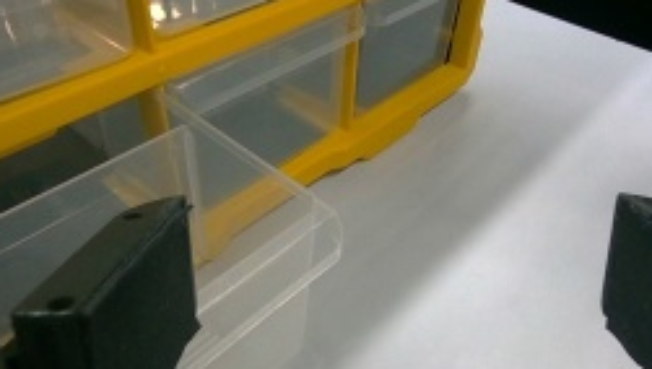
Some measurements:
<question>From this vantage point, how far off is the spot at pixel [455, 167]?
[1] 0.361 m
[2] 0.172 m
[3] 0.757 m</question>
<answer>1</answer>
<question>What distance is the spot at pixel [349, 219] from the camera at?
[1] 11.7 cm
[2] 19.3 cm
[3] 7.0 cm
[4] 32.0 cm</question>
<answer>4</answer>
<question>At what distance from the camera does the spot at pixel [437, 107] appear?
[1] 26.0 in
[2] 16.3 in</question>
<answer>2</answer>
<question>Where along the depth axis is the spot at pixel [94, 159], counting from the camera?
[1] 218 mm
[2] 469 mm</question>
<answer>1</answer>
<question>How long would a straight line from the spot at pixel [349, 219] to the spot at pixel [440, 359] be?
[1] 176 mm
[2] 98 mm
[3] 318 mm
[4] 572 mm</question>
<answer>2</answer>
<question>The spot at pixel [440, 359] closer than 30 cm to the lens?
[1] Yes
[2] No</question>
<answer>1</answer>
